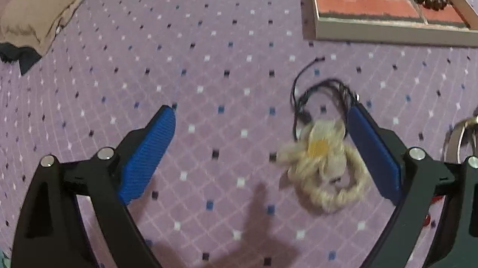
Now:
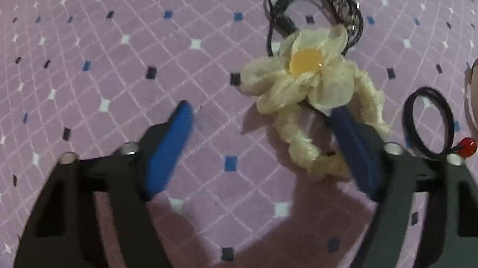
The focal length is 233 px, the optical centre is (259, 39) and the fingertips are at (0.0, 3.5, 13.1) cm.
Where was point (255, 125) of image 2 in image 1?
[286, 185]
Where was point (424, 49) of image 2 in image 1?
[410, 122]
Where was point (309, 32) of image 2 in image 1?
[321, 124]
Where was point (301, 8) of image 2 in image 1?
[317, 100]
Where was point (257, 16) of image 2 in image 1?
[285, 110]
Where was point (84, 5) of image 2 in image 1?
[147, 94]
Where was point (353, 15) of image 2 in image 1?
[354, 105]
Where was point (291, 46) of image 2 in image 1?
[309, 135]
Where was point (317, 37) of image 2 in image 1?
[326, 129]
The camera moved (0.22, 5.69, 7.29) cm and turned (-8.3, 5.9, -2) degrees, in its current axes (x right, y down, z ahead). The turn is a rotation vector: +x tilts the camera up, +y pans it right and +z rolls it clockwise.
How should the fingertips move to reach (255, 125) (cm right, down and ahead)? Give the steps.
In image 1: (286, 185)
Lens distortion: too large to triangulate
Depth ≈ 12.1 cm
Right of the camera ≈ -0.2 cm
Down from the camera ≈ 4.7 cm
From the fingertips = (right, down, depth) − fingertips = (-0.2, 4.7, 12.1) − (0.0, 3.5, 13.1) = (-0.2, 1.2, -1.0) cm
Is that point where the fingertips would close? yes
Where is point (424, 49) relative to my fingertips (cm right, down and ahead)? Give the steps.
In image 1: (410, 122)
Lens distortion: too large to triangulate
Depth ≈ 16.1 cm
Right of the camera ≈ 13.9 cm
Down from the camera ≈ 0.8 cm
From the fingertips = (right, down, depth) − fingertips = (13.9, 0.8, 16.1) − (0.0, 3.5, 13.1) = (13.9, -2.7, 3.0) cm
Is that point where the fingertips would close? no
